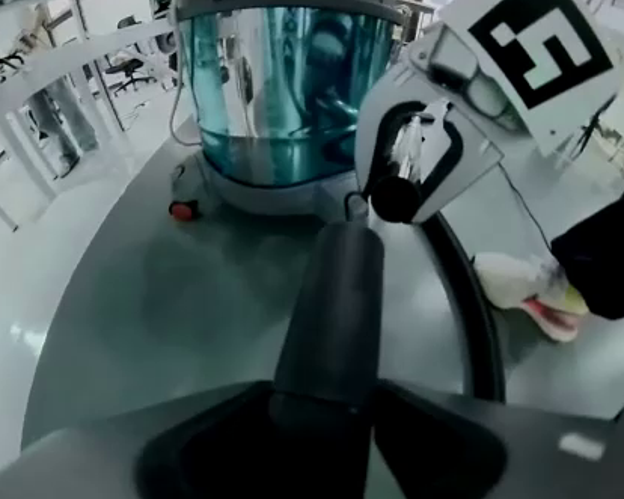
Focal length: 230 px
How far is the surface at (275,297) from me, looking through this camera, in cm?
31.0 cm.
distance camera the surface at (502,251)
Measure in cm.
38.7 cm.
Which is farther from the spot the photo was taken from, the surface at (504,365) or the surface at (442,202)?
The surface at (504,365).
Could you tell me how far apart the surface at (275,297) and the surface at (487,95) really are, in cm?
30.5 cm.
I'd like to know how much farther the surface at (234,226) is than the surface at (487,95) from where the camera is. Measure in cm.
29.2 cm.
The surface at (442,202) is how far from the surface at (504,365), in cm?
29.5 cm.
